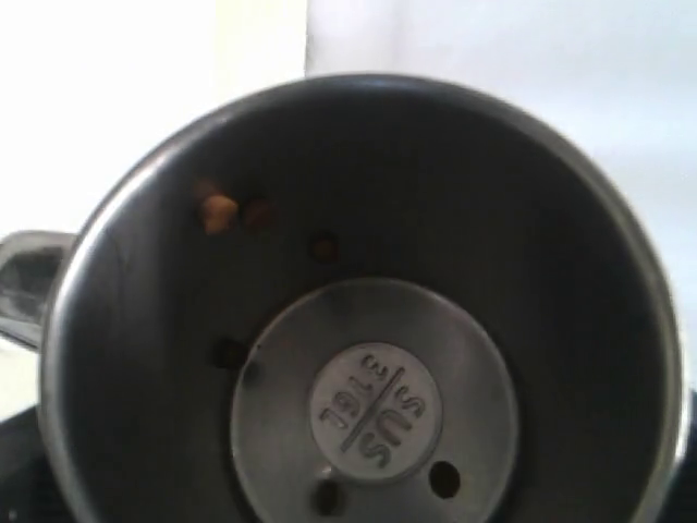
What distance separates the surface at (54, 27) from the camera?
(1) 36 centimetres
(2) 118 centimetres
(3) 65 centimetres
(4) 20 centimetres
(1)
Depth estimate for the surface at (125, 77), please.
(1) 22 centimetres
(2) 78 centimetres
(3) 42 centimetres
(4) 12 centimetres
(3)
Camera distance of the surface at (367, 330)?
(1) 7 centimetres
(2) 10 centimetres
(2)
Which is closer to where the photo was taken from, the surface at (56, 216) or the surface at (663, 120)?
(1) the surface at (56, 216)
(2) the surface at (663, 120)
(1)
